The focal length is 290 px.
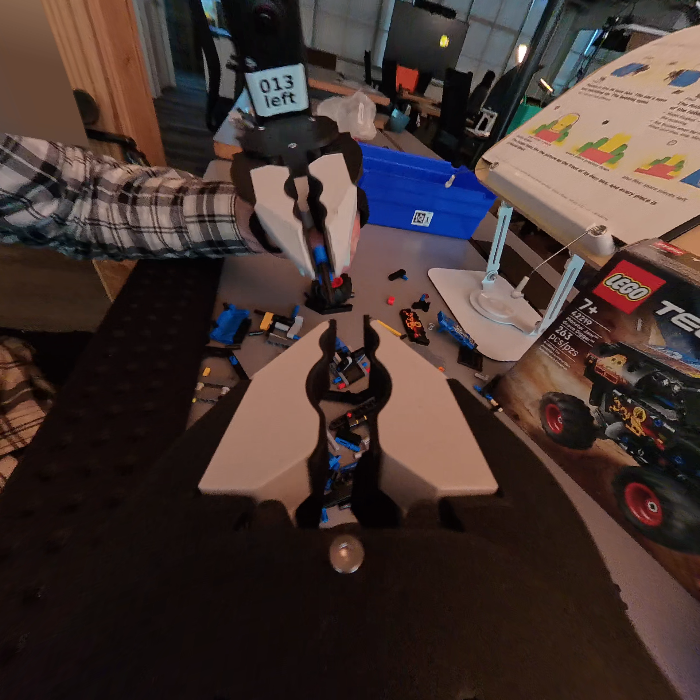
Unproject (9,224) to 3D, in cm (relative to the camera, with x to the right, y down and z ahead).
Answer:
(-33.4, -12.3, 28.8)

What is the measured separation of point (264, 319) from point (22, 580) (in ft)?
0.85

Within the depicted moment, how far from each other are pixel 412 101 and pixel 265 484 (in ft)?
16.15

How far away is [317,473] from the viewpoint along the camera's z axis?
7.3 cm

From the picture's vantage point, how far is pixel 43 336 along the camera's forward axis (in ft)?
1.32

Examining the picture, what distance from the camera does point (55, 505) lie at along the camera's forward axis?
7.16 inches

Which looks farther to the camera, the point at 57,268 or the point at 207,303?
the point at 57,268

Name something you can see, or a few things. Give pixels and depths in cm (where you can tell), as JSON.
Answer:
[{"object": "tilted instruction sheet", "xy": [606, 132], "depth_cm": 34.3}, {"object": "red hub", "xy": [338, 283]}, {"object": "grey table", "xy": [378, 253], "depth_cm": 54.1}, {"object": "plaid sleeve", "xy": [113, 212], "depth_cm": 32.2}]

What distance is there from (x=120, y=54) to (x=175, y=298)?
22.57 inches

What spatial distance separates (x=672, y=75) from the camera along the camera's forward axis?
334 millimetres

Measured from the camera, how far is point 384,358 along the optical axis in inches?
4.07

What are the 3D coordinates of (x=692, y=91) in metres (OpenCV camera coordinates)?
(0.361, -0.272, 0.309)

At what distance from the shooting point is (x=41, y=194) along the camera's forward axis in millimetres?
285

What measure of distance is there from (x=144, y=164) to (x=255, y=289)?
15.06 inches

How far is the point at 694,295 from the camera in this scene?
191 millimetres

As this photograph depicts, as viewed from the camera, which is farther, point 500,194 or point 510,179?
point 500,194

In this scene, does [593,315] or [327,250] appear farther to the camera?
[593,315]

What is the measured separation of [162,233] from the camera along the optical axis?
0.33m
